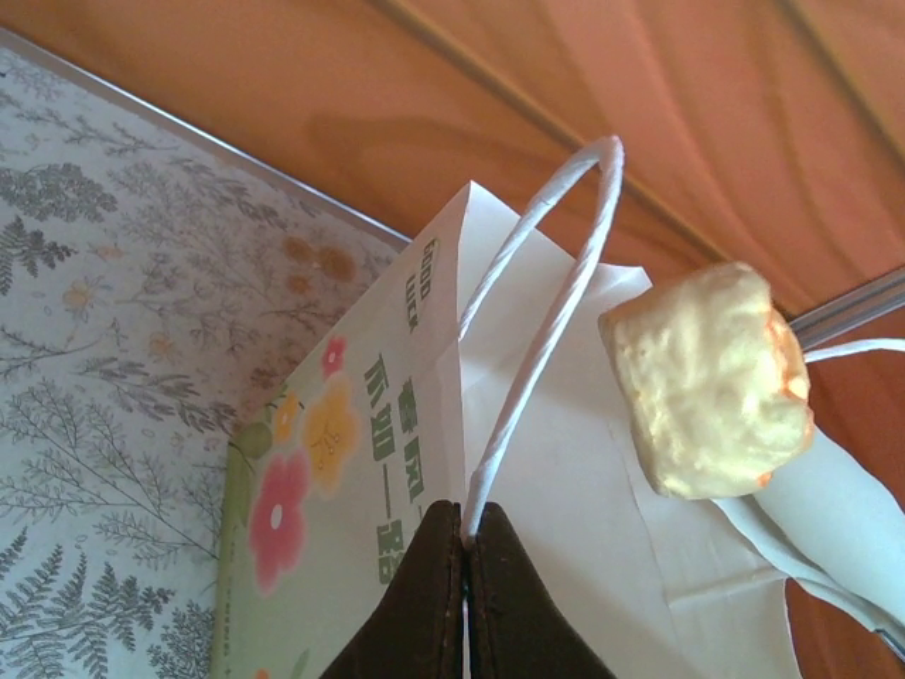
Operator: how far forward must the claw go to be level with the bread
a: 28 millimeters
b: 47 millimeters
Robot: b
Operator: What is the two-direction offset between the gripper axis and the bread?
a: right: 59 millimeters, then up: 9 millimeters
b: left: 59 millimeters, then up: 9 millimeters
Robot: a
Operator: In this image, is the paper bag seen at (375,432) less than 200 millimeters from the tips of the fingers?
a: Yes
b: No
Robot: a
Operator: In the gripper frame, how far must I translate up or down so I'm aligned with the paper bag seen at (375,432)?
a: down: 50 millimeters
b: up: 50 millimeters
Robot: a
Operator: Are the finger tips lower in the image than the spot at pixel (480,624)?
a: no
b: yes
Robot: a
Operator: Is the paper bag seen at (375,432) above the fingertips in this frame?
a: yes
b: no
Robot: a
